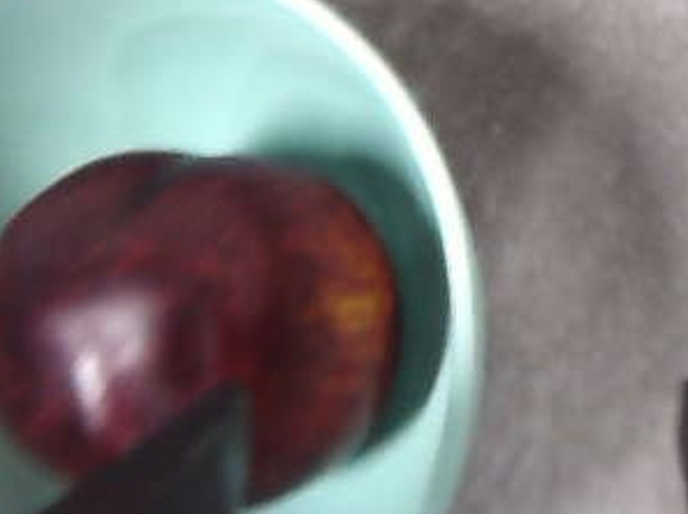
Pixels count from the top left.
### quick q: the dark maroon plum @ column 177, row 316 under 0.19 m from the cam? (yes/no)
Yes.

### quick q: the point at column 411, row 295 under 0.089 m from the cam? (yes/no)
No.

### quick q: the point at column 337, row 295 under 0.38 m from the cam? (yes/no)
Yes.

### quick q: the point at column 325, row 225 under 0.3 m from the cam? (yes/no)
Yes.

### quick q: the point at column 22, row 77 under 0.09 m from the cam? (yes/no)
No.

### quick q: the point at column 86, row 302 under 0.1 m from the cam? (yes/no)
No.

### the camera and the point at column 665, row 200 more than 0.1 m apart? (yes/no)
Yes.

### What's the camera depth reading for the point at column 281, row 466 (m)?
0.159 m.

